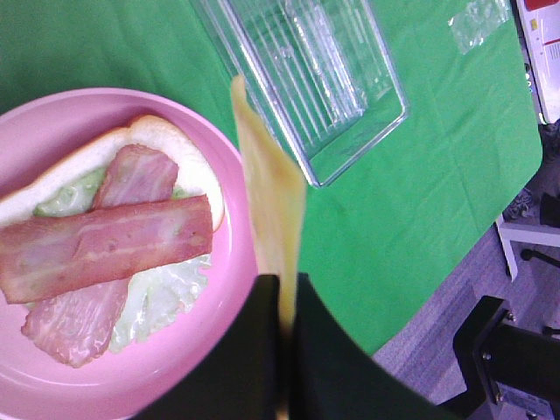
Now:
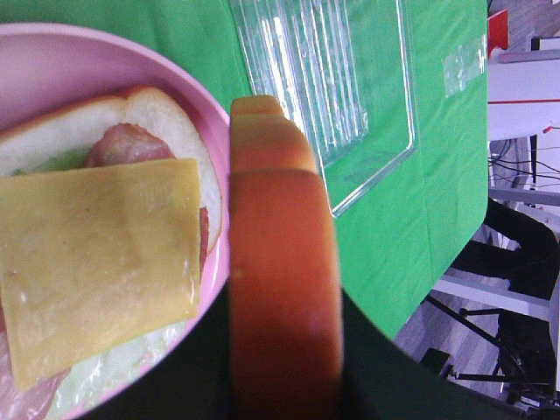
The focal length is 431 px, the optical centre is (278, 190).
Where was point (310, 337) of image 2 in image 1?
moved
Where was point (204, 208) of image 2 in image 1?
[204, 195]
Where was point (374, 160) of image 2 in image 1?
[367, 132]
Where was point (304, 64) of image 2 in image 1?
[288, 63]
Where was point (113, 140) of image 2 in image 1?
[123, 157]
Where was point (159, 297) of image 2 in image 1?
[178, 263]
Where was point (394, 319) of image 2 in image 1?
[435, 271]
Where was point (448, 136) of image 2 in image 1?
[472, 92]
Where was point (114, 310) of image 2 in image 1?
[145, 274]
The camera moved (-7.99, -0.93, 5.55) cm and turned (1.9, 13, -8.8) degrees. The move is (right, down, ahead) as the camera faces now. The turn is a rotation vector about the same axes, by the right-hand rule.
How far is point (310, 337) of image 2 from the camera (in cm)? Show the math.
In image 1: it moved, so can't triangulate
Depth by eye ≈ 6.9 cm
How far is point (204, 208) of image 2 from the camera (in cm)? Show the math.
In image 1: (204, 195)
Lens distortion: small
Without the rotation = (204, 195) rotated by (-1.9, -13, 8.8) degrees = (97, 190)
Disparity in x = 97 - 204 = -107 px
Pixels from centre = 97 - 278 = -181 px
Depth = (focal length * move right - pixels from centre * move ahead) / disparity = (431 * (-7.99) - (-181) * 5.55) / (-107) = (-3443.69 - (-1004.55)) / (-107) = -2439.14 / (-107) = 22.8 cm
